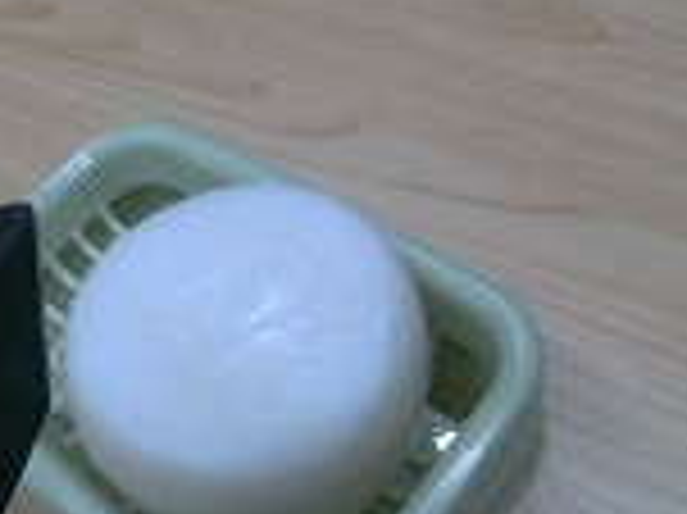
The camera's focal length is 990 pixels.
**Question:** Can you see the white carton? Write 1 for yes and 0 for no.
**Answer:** 0

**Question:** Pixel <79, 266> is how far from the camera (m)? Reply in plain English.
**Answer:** Pixel <79, 266> sits about 0.230 m away.

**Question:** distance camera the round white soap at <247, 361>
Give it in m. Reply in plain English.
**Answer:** Depth: 0.167 m.

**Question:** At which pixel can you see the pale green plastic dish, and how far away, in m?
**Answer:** <475, 457>, 0.174 m

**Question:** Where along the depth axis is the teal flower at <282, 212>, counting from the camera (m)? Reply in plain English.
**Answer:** This photo doesn't show any teal flower.

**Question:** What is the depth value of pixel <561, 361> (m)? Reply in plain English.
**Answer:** Roughly 0.220 m.

